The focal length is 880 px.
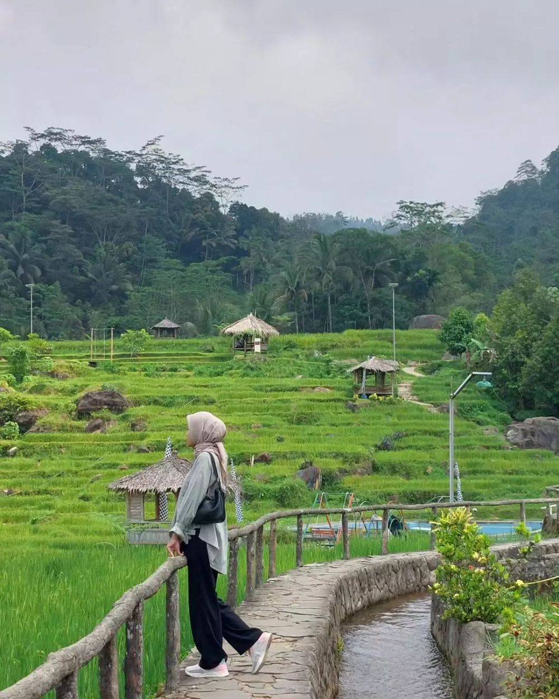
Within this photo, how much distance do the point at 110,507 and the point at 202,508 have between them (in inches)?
745

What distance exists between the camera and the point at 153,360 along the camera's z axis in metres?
50.8

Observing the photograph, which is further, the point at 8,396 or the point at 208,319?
the point at 208,319

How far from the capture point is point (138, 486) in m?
18.6

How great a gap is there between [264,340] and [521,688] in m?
47.6

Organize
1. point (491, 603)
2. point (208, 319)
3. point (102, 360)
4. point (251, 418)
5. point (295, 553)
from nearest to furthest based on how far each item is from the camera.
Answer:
point (491, 603)
point (295, 553)
point (251, 418)
point (102, 360)
point (208, 319)

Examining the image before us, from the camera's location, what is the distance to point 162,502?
759 inches

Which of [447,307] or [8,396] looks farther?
[447,307]

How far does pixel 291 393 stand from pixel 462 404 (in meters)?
7.66

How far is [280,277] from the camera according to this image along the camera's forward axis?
2640 inches

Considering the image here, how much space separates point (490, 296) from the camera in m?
70.8

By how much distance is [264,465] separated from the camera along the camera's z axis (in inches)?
1105

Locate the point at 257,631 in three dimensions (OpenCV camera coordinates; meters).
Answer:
(-0.14, 1.85, 5.80)

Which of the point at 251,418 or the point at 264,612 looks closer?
the point at 264,612

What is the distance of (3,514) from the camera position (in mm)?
22797

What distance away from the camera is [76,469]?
91.8 feet

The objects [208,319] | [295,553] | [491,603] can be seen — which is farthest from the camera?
[208,319]

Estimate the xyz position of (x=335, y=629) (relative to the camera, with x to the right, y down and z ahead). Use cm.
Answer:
(53, 269, 851)

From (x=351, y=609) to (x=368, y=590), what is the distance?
2.30 ft

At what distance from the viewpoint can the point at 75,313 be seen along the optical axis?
71312 mm

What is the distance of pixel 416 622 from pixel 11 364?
35.4 metres

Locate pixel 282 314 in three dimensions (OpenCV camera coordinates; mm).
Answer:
(228, -2592, 65625)

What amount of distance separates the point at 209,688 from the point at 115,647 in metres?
1.32
